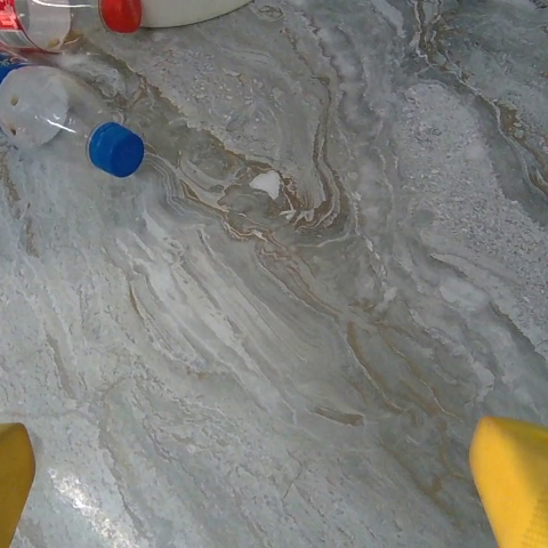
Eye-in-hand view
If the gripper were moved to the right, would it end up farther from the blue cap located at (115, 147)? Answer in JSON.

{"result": true}

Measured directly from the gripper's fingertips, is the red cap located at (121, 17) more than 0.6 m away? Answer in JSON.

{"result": false}

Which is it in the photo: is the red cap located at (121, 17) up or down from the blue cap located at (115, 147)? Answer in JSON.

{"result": "up"}

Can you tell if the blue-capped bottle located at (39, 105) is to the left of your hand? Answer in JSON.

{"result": true}

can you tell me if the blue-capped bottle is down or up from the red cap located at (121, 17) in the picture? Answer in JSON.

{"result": "down"}

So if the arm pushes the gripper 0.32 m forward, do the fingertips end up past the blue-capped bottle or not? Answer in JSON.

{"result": true}

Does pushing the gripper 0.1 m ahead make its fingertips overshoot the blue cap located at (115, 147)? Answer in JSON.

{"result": false}

